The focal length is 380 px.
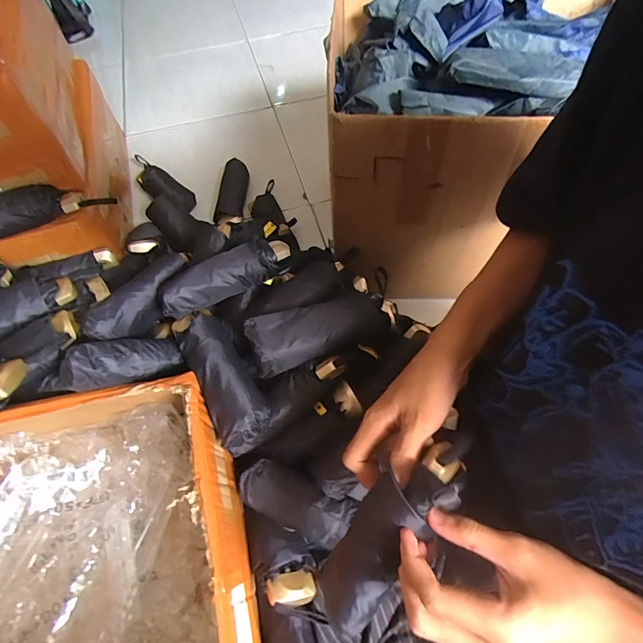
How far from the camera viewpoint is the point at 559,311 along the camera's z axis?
0.772 feet

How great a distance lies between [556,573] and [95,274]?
2.061ft

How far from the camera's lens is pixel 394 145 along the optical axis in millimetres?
430

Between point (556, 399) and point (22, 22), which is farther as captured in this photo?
point (22, 22)

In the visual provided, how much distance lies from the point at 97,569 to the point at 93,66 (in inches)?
50.83

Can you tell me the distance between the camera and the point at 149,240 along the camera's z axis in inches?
25.35

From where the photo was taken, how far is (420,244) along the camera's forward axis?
56.1cm

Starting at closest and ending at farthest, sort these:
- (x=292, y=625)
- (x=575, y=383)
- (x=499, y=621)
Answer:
(x=499, y=621) < (x=575, y=383) < (x=292, y=625)

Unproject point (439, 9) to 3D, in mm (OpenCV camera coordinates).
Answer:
(177, -469, 574)

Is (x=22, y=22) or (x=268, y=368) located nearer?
(x=268, y=368)

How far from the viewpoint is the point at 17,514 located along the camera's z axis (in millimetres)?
475

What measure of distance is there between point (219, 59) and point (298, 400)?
118.5 cm

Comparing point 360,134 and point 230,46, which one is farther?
point 230,46

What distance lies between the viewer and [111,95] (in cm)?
117.6

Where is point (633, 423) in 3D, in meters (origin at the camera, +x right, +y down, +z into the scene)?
(0.177, 0.058, 0.216)

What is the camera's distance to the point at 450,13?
22.02 inches

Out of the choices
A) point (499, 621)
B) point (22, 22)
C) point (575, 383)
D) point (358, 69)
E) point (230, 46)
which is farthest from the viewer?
point (230, 46)

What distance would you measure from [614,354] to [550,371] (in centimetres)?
4.3

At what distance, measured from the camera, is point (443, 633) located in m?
0.23

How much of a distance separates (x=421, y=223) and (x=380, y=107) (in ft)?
0.51

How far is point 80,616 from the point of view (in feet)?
1.46

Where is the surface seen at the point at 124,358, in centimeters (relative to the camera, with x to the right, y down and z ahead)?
(-22.0, 4.1, 42.6)

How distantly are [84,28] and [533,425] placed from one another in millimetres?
1583
